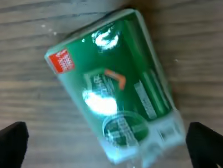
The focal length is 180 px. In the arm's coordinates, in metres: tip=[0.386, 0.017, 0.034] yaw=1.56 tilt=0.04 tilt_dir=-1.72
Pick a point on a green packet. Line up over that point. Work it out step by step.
Green packet: at (115, 90)
Where the gripper would land: (105, 119)
Error right in the picture ≈ 0.006 m
Error up in the picture ≈ 0.020 m
Picture right, in the arm's axes = (cos(yaw), sin(yaw)) = (cos(1.56), sin(1.56)) = (0.011, 1.000)
Picture up, in the arm's axes = (-sin(yaw), cos(yaw)) = (-1.000, 0.011)
Move = error right * picture right + error up * picture up = 0.006 * (0.011, 1.000) + 0.020 * (-1.000, 0.011) = (-0.020, 0.006) m
Goal = tip + move = (0.386, 0.017) + (-0.020, 0.006) = (0.366, 0.023) m
Length of the move = sqrt((-0.020)^2 + 0.006^2) = 0.021 m
Lined up before moving (within 0.02 m)? 0.021 >= 0.02, so no
